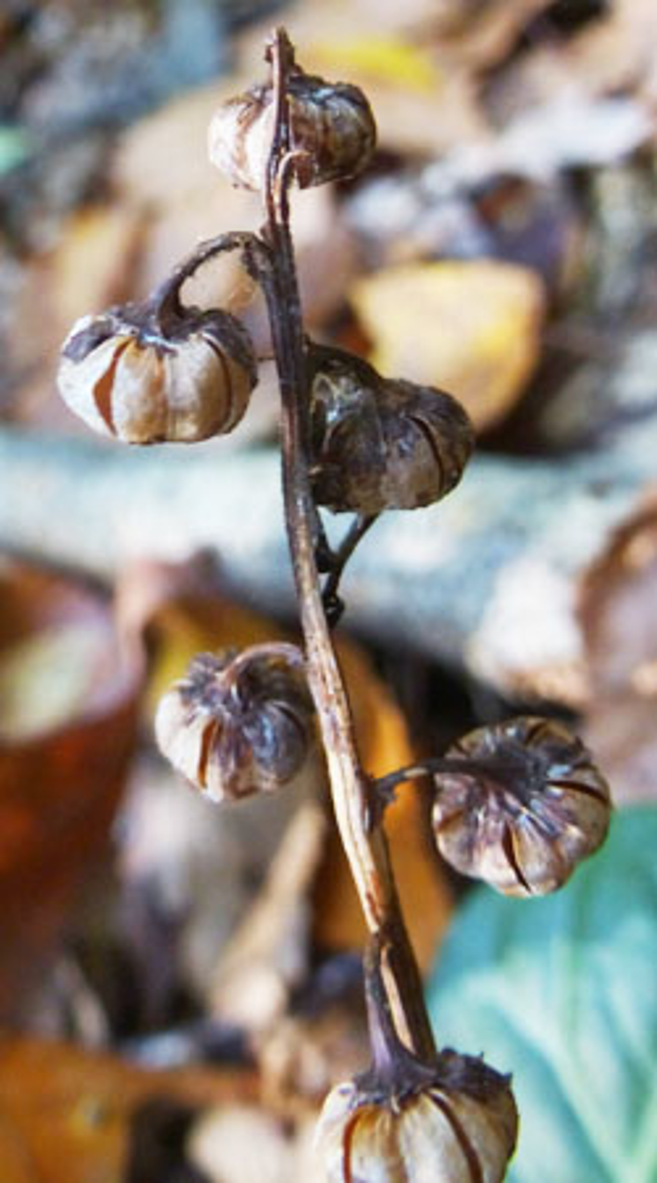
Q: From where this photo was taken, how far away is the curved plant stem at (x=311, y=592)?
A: approximately 98 mm
